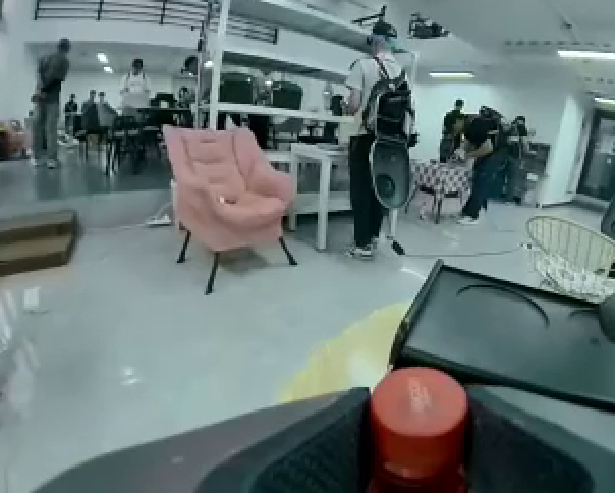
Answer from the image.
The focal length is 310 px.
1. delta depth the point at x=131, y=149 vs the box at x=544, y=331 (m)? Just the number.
3.65
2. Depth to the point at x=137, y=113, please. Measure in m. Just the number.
3.97
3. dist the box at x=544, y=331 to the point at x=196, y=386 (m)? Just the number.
1.26
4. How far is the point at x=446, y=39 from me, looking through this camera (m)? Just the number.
4.45
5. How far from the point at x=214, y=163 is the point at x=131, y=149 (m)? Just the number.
2.48
